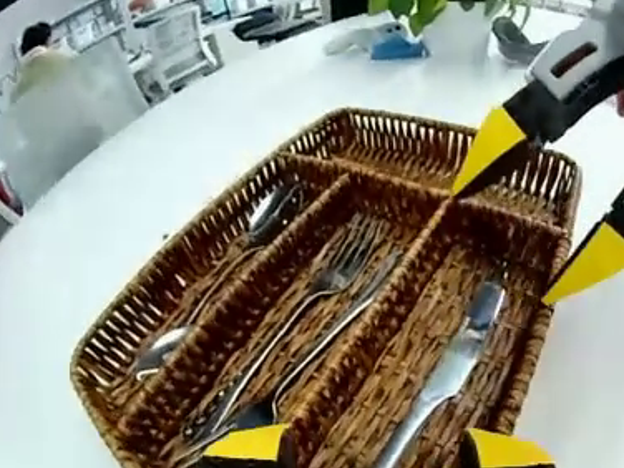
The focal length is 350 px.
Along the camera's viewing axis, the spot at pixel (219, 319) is twenty-one centimetres out.
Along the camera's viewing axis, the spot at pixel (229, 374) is twenty-one centimetres out.
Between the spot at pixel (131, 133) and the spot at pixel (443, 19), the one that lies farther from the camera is the spot at pixel (131, 133).
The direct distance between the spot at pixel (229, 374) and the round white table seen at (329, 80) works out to fifty-four centimetres.
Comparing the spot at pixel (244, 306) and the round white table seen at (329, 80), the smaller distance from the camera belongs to the spot at pixel (244, 306).
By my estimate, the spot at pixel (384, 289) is eighteen centimetres from the camera.
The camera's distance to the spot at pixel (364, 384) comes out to nineteen centimetres.
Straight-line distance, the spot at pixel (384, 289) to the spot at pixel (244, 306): nine centimetres.
